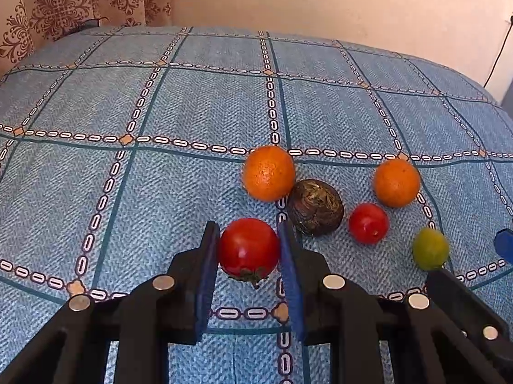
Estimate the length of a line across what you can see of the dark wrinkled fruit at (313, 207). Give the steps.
Physical size ≈ 3.9 cm
Edge pixels: (289, 195), (341, 221)
Size in the image = √((341 − 289)² + (221 − 195)²) = 58 px
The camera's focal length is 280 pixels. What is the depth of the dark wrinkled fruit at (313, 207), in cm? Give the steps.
Distance = focal length × physical size ÷ size in the image = 280 × 3.9 ÷ 58 = 18.8 cm
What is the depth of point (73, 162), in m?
0.200
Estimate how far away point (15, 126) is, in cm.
21.6
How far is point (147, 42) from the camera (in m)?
0.362
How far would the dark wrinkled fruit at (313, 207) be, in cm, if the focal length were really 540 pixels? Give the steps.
Distance = focal length × physical size ÷ size in the image = 540 × 3.9 ÷ 58 = 36.3 cm
